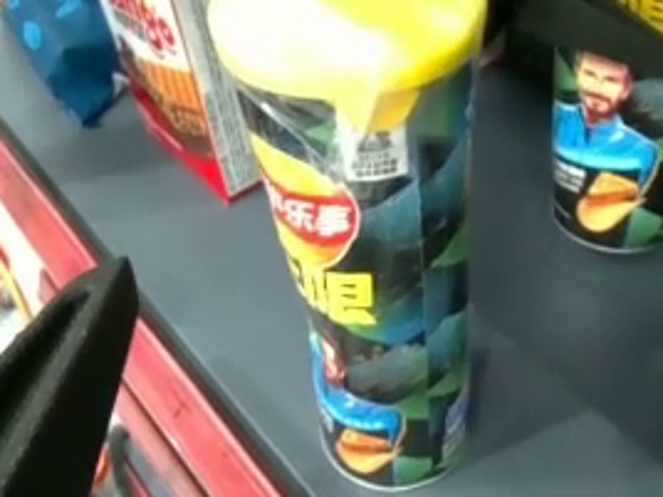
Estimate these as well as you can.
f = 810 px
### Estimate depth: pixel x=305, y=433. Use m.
0.368

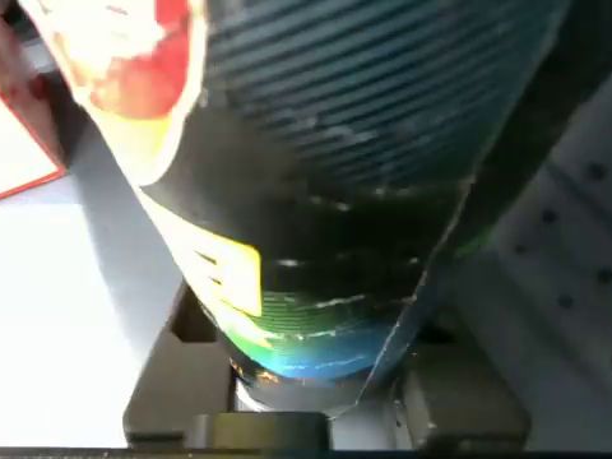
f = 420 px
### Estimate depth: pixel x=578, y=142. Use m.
0.136

